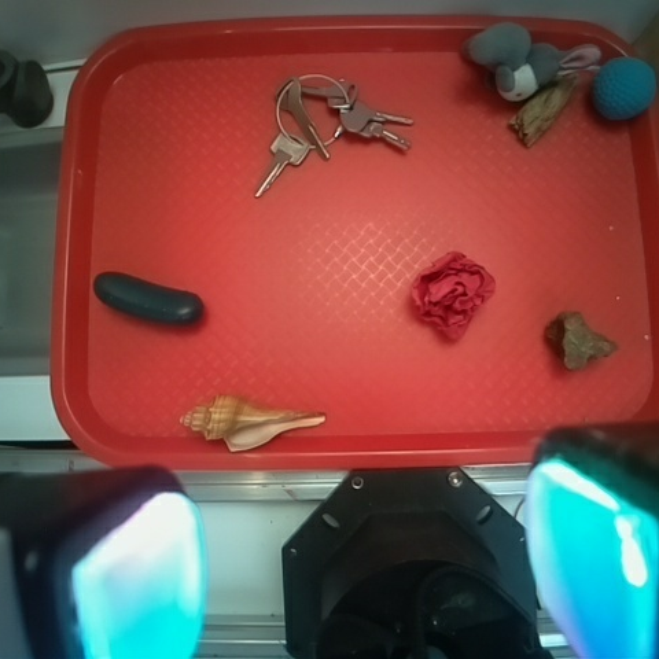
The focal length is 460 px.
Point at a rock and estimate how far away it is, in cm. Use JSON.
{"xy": [578, 341], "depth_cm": 26.7}
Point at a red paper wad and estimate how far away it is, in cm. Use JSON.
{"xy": [452, 295], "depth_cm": 26.7}
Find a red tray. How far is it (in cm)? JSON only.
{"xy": [363, 446], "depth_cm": 27.8}
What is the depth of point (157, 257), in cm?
29.8
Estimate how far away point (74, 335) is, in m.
0.286
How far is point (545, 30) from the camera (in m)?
0.290
